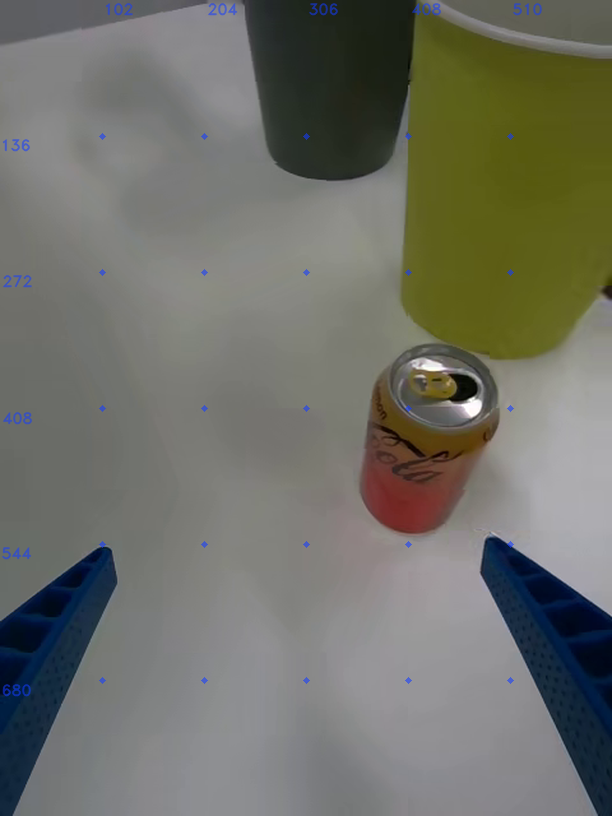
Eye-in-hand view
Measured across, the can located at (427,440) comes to 6.2 cm.
